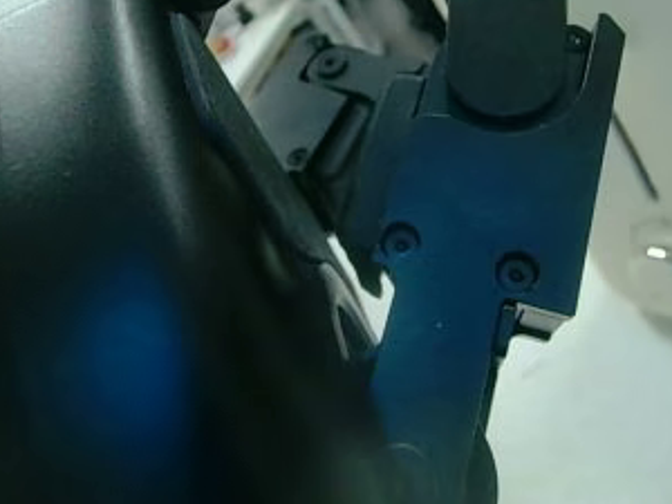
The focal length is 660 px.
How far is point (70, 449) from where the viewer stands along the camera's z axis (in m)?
0.043

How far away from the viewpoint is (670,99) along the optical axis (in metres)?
0.172

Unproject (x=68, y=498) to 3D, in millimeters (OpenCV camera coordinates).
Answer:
(-15, 14, 42)

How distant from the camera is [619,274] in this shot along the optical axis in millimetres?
245

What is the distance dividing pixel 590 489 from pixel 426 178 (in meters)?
0.217

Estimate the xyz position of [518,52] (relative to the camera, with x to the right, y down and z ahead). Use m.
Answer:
(0.016, -0.018, 0.057)

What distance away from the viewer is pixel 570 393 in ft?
0.892

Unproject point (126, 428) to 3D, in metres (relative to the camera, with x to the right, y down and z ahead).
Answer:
(-0.012, 0.010, 0.042)

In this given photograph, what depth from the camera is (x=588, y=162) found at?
55mm

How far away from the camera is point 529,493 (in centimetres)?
25.4

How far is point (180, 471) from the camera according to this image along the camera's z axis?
0.042 metres

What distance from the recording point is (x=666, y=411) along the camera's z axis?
0.240 metres

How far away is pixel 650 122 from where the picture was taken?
0.181m

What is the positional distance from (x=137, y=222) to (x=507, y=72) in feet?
0.110
